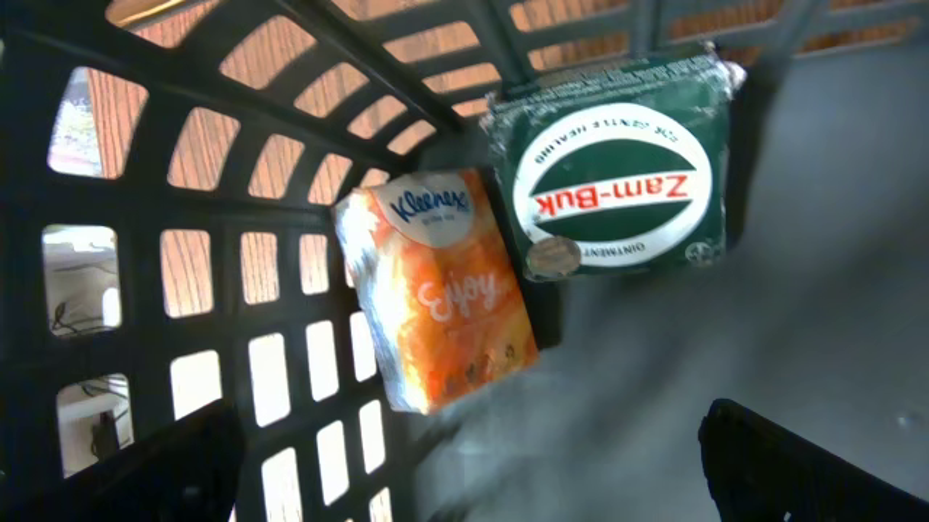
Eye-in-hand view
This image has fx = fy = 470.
[request] In the left-right direction, how far is the dark green Zam-Buk box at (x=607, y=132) from the fingers?
[reply] Probably 0.038 m right.
[request] What's the along-axis gap between the gripper tips and the dark green Zam-Buk box?
[reply] Still 0.059 m.
